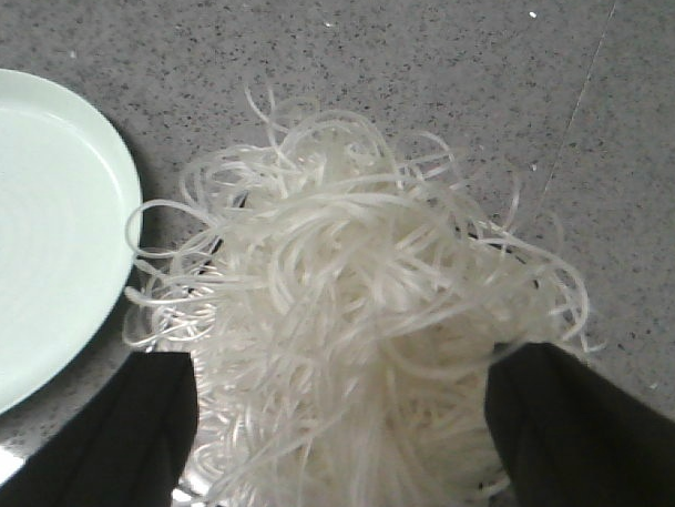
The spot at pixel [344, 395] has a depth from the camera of 15.1cm.
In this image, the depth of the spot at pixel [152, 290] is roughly 25.2cm.
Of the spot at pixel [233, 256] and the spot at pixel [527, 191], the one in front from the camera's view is the spot at pixel [233, 256].
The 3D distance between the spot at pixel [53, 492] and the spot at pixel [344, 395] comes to 8.9cm.
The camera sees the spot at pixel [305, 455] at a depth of 15.3cm.
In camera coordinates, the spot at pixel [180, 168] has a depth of 28.5cm.
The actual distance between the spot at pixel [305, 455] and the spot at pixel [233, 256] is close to 6.9cm.
